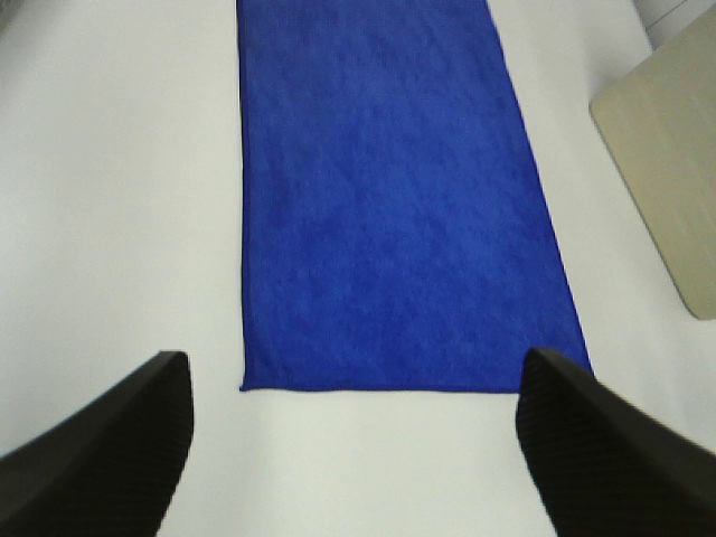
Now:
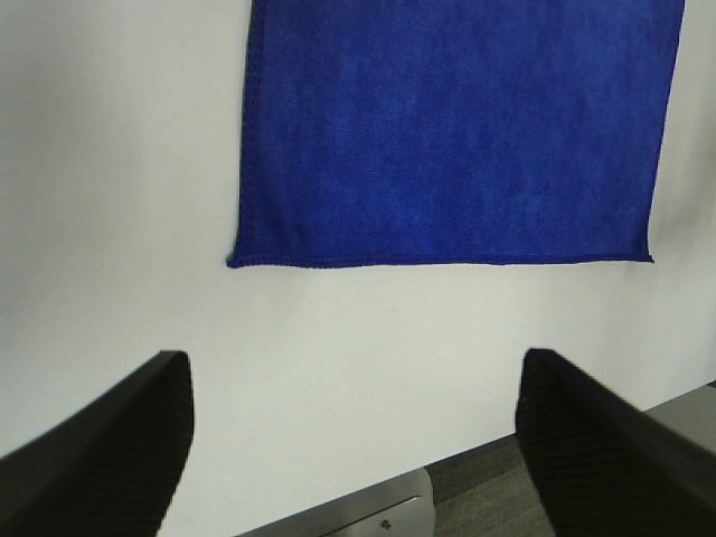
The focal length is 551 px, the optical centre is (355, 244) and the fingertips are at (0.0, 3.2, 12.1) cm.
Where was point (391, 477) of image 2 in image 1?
out of view
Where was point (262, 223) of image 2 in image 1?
[259, 363]
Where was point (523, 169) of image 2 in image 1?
[448, 325]
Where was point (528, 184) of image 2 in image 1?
[456, 334]
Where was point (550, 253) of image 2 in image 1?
[496, 384]
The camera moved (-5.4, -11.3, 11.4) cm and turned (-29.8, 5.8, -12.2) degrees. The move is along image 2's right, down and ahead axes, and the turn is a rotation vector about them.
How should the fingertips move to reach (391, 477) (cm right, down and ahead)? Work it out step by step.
In image 1: out of view, so can't triangulate
Depth by eye: about 28.4 cm
Right of the camera = (x - centre x) * depth / focal length = (391 - 355) * 28.4 / 551 = 1.9 cm
Down from the camera = (y - centre y) * depth / focal length = (477 - 244) * 28.4 / 551 = 12.0 cm
Offset = (right, down, depth) - fingertips = (1.9, 12.0, 28.4) - (0.0, 3.2, 12.1) = (1.9, 8.8, 16.3) cm
Between the fingers? no
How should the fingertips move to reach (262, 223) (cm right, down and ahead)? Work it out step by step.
In image 1: (259, 363)
Lens distortion: small
Without the rotation = (259, 363) rotated by (29.8, -5.8, 12.2) degrees = (203, 39)
Disparity in y = 39 - 223 = -184 px
Pixels from centre = 39 - 244 = -205 px
Depth = (focal length * move down - pixels from centre * move ahead) / disparity = (551 * (-11.3) - (-205) * 11.4) / (-184) = (-6226.3 - (-2337)) / (-184) = -3889.3 / (-184) = 21.1 cm
Right of the camera = (x - centre x) * depth / focal length = (262 - 355) * 21.1 / 551 = -3.6 cm
Down from the camera = (y - centre y) * depth / focal length = (223 - 244) * 21.1 / 551 = -0.8 cm
Offset = (right, down, depth) - fingertips = (-3.6, -0.8, 21.1) - (0.0, 3.2, 12.1) = (-3.6, -4.0, 9.0) cm
Between the fingers? no
